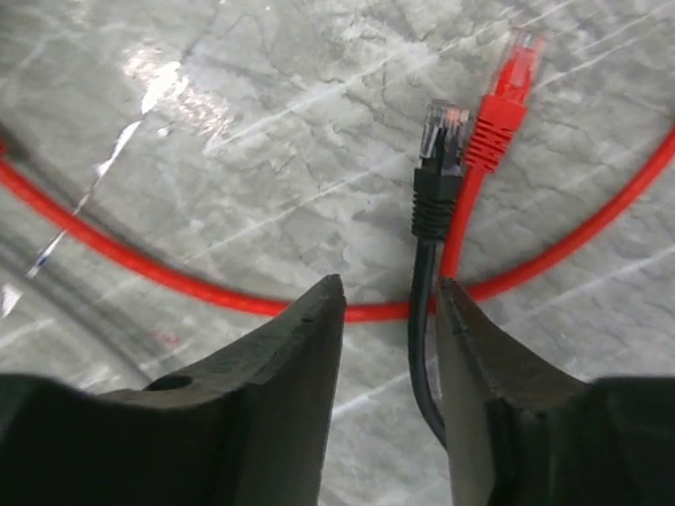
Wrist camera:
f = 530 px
(1) Could you tell me the width of the red plug seen at (501,113)?
Solution: 0.5 inches
(2) What's the camera depth reading for the red plug seen at (501,113)?
Solution: 6.2 inches
(3) What is the true length of the red plug seen at (501,113), not its size in pixels?
Solution: 1.7 inches
